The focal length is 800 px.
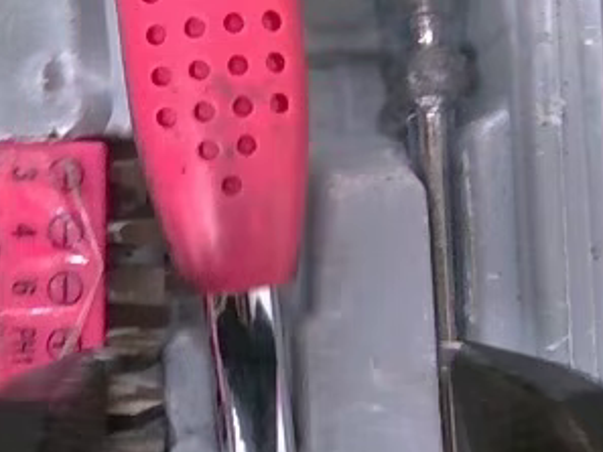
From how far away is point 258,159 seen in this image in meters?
0.108

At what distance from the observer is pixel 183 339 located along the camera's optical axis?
114 millimetres

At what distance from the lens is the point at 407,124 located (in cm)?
12.2

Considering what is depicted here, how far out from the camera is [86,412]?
9.5 cm

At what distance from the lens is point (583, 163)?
118 millimetres

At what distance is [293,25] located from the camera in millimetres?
111

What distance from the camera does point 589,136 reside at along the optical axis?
0.118 m

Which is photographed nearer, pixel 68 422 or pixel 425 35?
pixel 68 422

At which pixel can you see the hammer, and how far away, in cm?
(202,59), 10.7 cm

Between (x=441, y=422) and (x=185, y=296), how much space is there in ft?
0.135

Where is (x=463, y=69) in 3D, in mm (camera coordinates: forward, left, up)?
(123, -23, 22)

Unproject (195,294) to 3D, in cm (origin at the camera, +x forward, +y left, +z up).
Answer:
(11.5, 1.6, -1.0)

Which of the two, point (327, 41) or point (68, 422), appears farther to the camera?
point (327, 41)

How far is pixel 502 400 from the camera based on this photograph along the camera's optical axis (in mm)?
98

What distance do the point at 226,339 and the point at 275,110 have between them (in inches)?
1.25

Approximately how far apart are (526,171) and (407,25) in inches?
1.10
